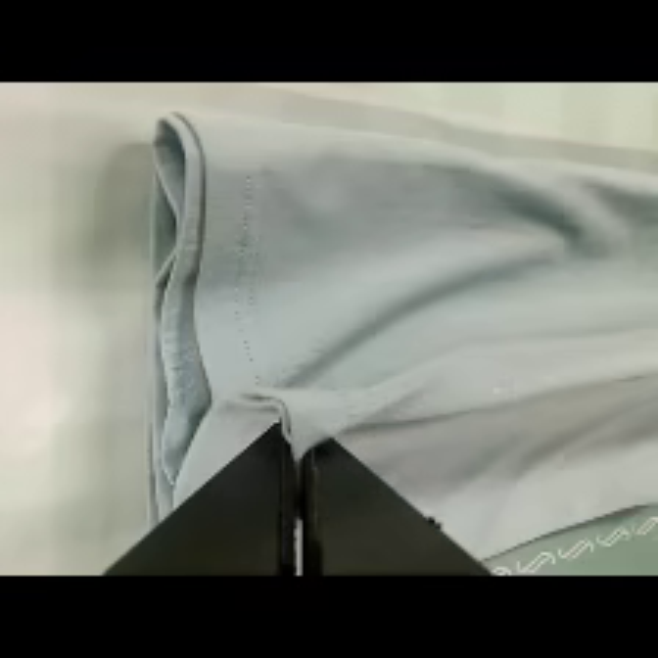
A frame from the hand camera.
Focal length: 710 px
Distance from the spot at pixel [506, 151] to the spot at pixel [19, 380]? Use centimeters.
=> 22.6
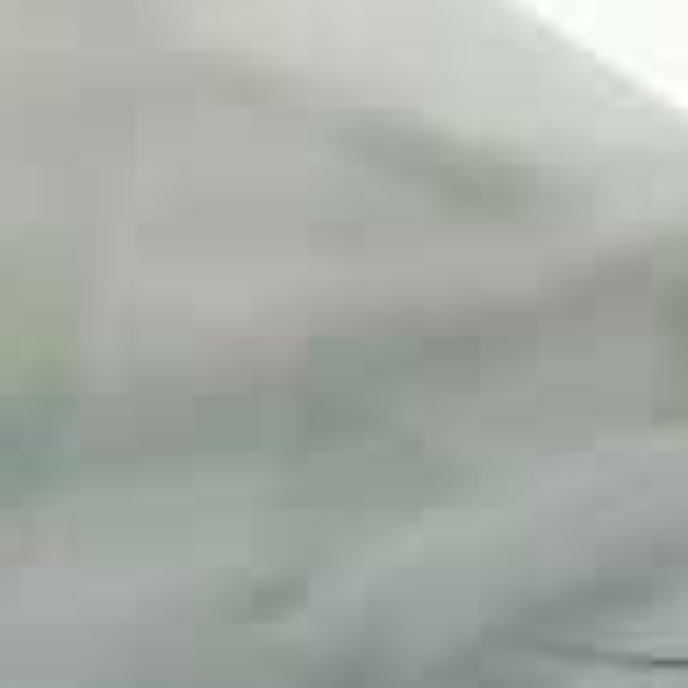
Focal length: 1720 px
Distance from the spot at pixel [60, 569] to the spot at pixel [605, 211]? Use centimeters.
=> 13.4
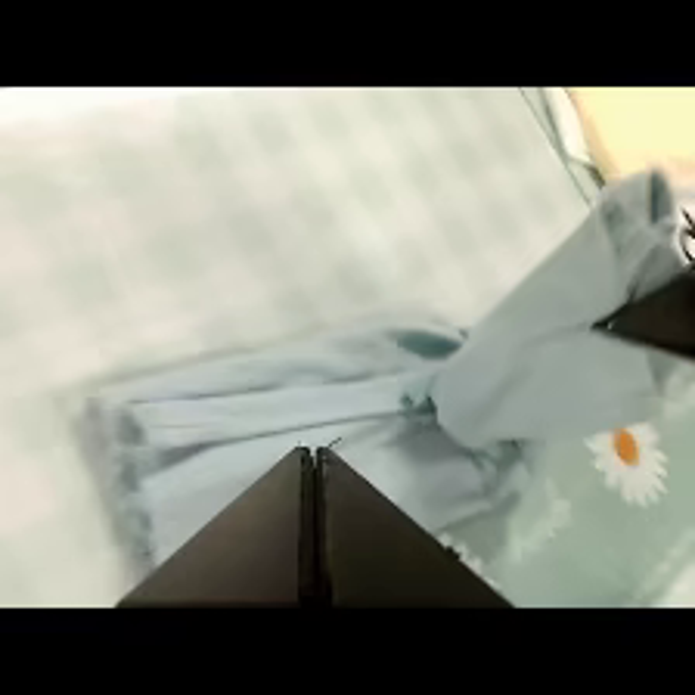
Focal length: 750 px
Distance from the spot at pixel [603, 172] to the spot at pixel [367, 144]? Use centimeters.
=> 36.5
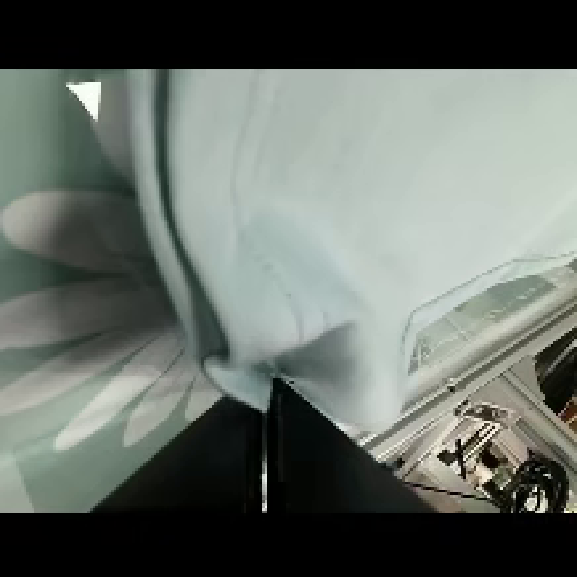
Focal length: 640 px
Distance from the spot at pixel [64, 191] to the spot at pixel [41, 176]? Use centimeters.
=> 0.5
